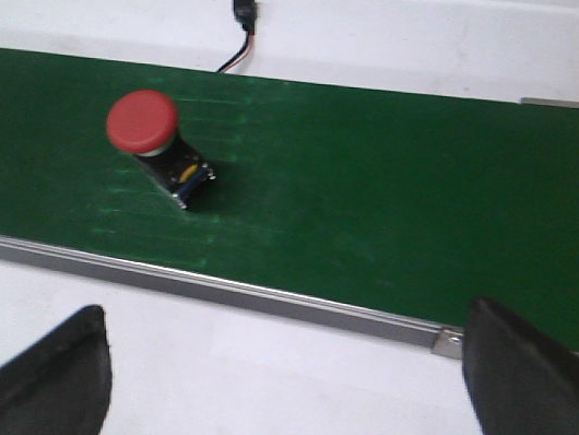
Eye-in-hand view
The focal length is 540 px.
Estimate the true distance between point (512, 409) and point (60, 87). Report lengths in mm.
around 385 millimetres

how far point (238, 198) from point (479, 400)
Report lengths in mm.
around 249 millimetres

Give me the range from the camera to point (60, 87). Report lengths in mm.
around 392 millimetres

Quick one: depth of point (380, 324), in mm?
around 315 millimetres

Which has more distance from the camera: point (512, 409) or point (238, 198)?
point (238, 198)

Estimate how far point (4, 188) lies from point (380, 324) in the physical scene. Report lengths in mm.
around 262 millimetres

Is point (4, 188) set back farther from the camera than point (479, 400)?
yes

